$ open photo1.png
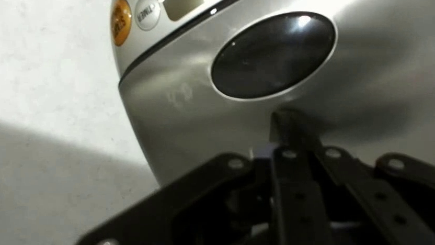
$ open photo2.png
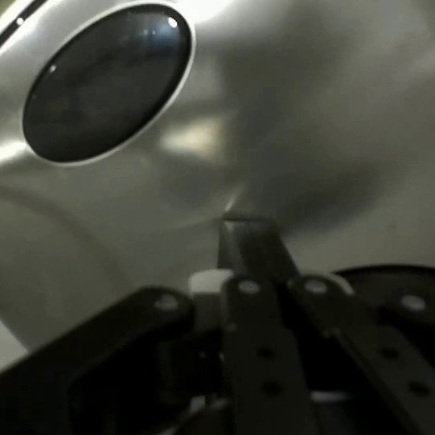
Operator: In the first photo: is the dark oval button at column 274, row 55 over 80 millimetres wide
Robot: no
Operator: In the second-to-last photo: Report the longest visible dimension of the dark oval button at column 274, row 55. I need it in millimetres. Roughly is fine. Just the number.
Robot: 61
